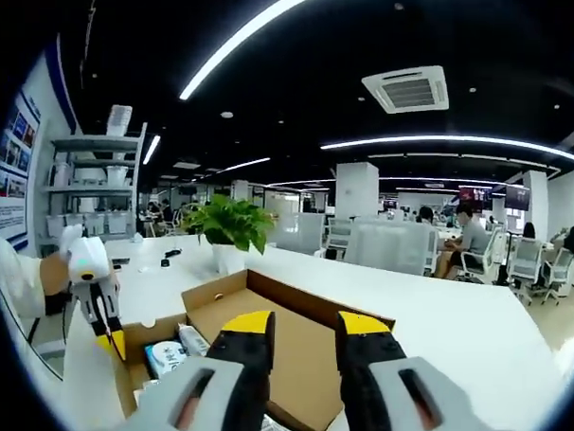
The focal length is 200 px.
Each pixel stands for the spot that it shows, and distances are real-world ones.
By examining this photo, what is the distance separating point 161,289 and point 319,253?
52.32 inches

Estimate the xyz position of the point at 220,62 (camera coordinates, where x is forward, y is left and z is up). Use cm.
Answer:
(165.4, 77.4, 171.0)

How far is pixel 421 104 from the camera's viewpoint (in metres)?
1.797

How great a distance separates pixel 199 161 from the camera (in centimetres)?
489.3

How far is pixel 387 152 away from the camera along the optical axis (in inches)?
166.09

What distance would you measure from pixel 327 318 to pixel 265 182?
16.432 ft

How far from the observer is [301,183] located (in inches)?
200.62

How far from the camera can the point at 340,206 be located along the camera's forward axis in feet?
17.763

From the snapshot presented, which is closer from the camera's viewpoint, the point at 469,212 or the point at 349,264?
the point at 349,264

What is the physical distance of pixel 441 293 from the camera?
1.722 feet

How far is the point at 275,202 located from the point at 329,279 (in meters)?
4.182

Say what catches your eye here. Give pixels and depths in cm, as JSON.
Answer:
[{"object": "potted plant", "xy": [227, 224], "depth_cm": 74.5}]

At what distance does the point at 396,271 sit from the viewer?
2.879 feet

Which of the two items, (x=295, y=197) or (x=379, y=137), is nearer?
(x=379, y=137)

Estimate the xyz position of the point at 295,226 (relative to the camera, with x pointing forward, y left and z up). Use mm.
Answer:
(2093, -85, -119)

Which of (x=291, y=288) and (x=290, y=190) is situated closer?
(x=291, y=288)

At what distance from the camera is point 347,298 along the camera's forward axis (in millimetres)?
581

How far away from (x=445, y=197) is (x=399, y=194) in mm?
1371
